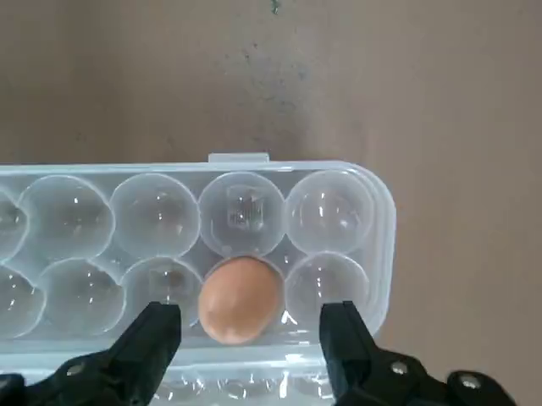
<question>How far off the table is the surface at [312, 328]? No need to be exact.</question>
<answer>24mm</answer>
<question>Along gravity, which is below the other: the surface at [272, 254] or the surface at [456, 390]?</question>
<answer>the surface at [272, 254]</answer>
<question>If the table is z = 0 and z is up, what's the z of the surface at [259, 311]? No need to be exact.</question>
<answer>44mm</answer>
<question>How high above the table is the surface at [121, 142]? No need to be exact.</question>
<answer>0mm</answer>
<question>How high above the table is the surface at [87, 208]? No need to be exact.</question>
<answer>17mm</answer>
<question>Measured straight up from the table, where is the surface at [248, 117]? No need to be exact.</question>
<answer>0mm</answer>
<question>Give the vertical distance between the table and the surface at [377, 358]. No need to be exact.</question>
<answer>118mm</answer>
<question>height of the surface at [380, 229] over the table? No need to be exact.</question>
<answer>31mm</answer>
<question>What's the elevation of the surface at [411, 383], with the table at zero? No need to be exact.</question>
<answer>129mm</answer>
